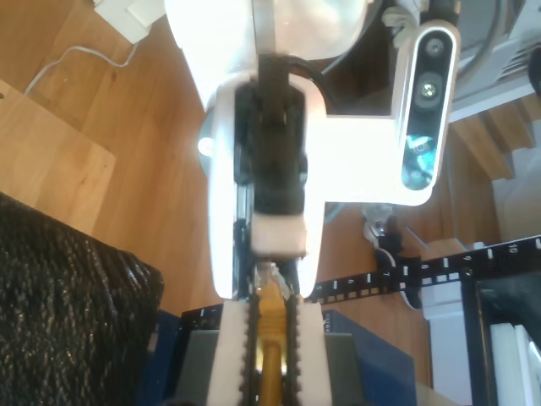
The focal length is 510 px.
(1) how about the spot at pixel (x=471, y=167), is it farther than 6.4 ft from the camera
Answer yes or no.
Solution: Yes
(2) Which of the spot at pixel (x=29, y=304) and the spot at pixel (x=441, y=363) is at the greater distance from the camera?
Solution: The spot at pixel (x=441, y=363) sits farther back.
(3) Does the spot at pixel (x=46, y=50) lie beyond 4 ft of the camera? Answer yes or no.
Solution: Yes
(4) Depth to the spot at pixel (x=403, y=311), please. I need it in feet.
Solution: 11.3 ft or so.
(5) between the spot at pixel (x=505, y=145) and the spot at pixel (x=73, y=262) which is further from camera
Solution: Farther: the spot at pixel (x=505, y=145)
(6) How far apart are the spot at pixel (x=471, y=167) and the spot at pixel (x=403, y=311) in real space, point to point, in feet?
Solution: approx 5.5 ft
